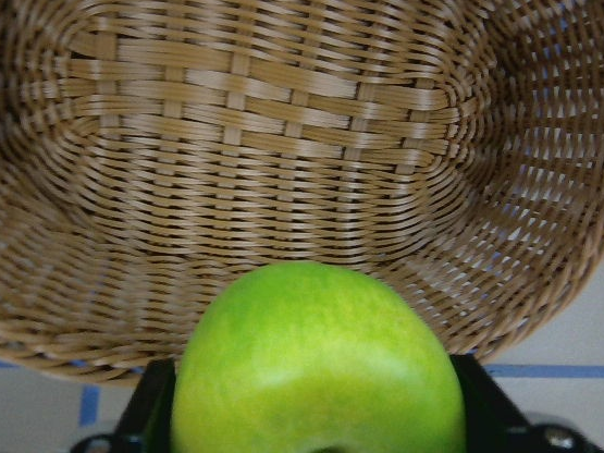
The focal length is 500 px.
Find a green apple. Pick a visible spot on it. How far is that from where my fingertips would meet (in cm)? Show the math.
Where the fingertips would meet: pixel (309, 377), depth ~ 16.0 cm
Green apple: pixel (308, 359), depth ~ 13.5 cm
Ahead = object depth - fingertip depth = 13.5 - 16.0 = -2.5 cm
Right of the fingertips ~ -0.2 cm
Down from the fingertips ~ -1.4 cm
Straight-line distance = sqrt(ahead**2 + right**2 + down**2) = sqrt((-2.5)**2 + (-0.2)**2 + (-1.4)**2) = 2.9 cm
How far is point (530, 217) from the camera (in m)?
0.278
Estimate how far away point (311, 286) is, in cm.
15.1
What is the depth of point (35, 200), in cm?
24.2
